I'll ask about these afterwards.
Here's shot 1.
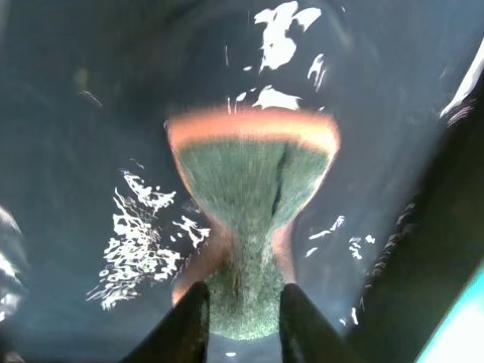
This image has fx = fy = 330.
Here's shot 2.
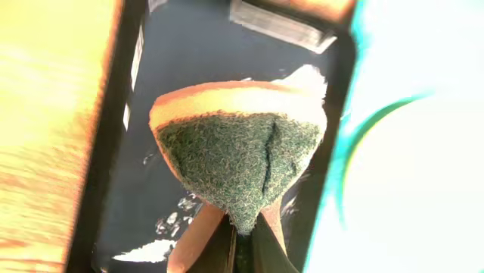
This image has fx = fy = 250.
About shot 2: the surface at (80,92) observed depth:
19.8 cm
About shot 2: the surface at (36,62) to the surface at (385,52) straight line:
29.5 cm
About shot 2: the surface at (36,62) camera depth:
19.2 cm
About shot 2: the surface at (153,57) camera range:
19.9 cm
